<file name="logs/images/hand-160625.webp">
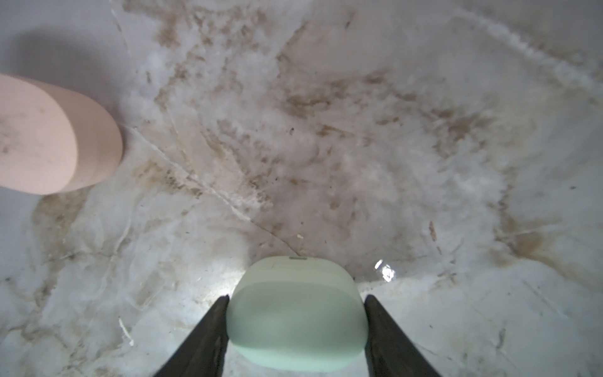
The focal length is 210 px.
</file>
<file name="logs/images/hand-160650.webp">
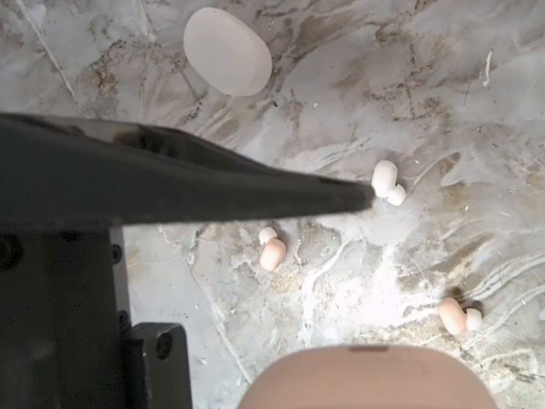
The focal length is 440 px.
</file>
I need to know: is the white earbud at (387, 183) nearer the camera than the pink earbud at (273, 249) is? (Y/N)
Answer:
Y.
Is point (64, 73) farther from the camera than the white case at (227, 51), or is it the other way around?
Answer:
Point (64, 73).
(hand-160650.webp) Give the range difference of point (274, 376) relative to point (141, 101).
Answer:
Roughly -26.7 cm.
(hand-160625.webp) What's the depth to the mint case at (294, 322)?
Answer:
Roughly 8.1 cm.
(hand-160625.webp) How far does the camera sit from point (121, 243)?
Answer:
Roughly 11.3 cm.
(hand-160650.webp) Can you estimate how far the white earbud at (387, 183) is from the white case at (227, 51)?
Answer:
Roughly 12.8 cm.
